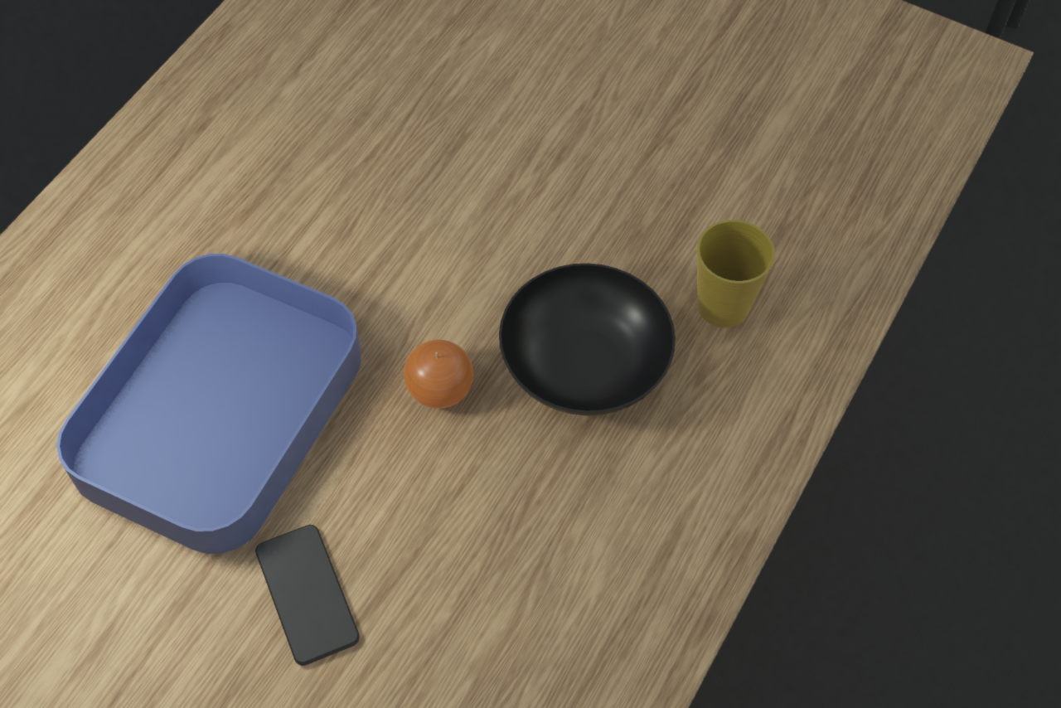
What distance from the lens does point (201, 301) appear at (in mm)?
1680

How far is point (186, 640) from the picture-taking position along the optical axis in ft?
4.813

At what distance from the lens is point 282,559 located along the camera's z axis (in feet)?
4.940

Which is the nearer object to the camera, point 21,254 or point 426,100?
point 21,254

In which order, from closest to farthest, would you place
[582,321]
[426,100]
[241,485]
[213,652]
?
[213,652] < [241,485] < [582,321] < [426,100]

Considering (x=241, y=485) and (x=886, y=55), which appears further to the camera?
(x=886, y=55)

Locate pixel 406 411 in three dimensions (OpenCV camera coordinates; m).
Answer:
(-0.140, 0.065, 1.609)

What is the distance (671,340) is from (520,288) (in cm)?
18.4

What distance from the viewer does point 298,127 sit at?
71.78 inches

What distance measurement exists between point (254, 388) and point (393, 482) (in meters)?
0.200

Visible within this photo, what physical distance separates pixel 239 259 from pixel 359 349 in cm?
17.6

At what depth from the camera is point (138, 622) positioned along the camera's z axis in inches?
58.14

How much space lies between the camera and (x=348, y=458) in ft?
5.175

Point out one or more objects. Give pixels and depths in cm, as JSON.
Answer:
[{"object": "bin", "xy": [211, 402], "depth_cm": 160.9}, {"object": "cup", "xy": [731, 261], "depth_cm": 166.4}]

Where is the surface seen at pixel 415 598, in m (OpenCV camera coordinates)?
(-0.121, 0.256, 1.493)

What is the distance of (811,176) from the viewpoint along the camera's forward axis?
1.790 metres

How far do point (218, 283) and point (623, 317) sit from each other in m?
0.483

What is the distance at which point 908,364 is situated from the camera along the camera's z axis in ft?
8.075
